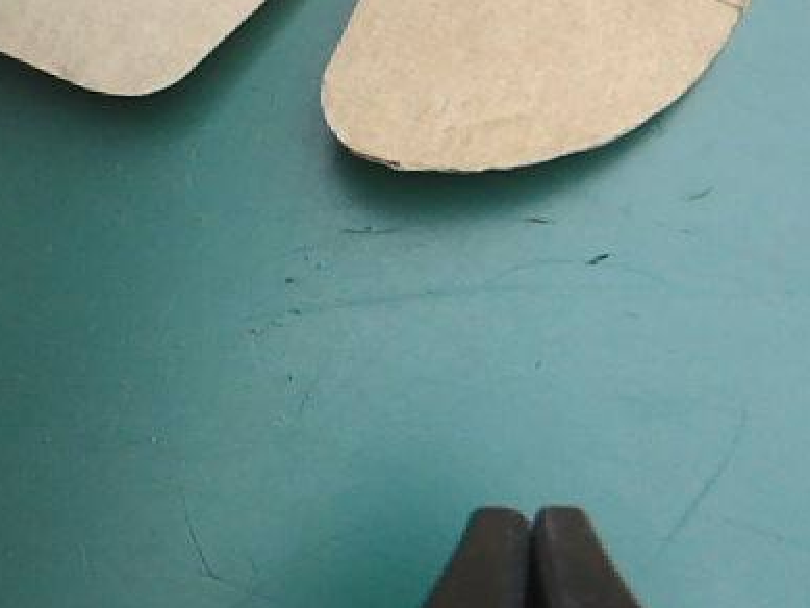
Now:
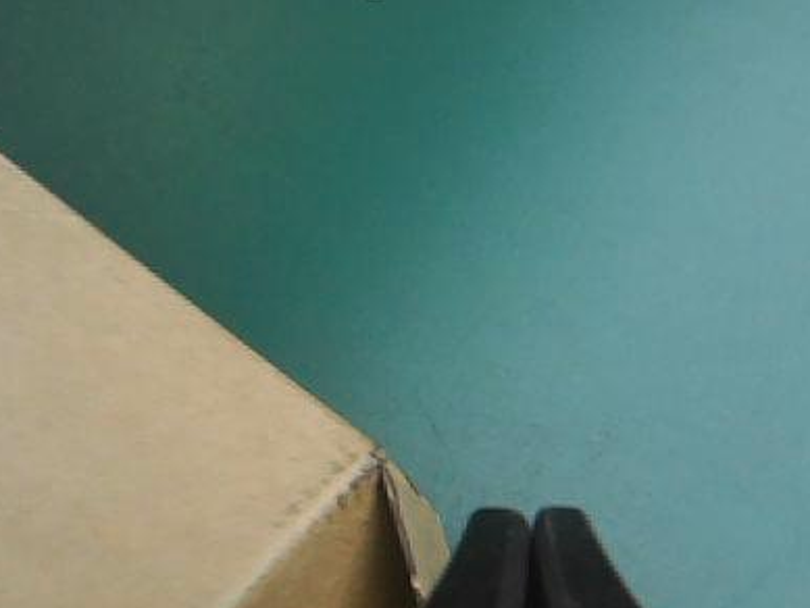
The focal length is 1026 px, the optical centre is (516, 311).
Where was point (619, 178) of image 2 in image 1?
out of view
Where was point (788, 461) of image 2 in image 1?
out of view
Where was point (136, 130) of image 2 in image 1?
out of view
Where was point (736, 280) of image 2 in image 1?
out of view
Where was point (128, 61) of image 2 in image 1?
out of view
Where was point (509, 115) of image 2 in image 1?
out of view
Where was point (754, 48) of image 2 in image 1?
out of view
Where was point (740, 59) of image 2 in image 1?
out of view
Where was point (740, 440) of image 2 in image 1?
out of view
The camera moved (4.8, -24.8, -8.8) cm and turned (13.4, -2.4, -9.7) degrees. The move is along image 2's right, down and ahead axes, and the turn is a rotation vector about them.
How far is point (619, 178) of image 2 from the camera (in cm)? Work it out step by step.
Match in image 1: out of view, so can't triangulate
Depth ≈ 51.8 cm
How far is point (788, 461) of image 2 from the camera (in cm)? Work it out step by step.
Match in image 1: out of view, so can't triangulate
Depth ≈ 46.4 cm
